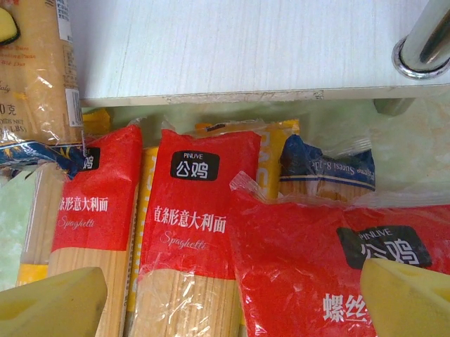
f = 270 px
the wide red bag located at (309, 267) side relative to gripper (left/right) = right
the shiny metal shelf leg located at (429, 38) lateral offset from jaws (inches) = right 4.1
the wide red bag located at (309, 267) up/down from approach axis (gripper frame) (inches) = down 1.2
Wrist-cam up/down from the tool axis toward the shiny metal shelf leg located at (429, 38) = up
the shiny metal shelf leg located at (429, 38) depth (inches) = 5.6
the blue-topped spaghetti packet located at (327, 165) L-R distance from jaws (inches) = right 2.6
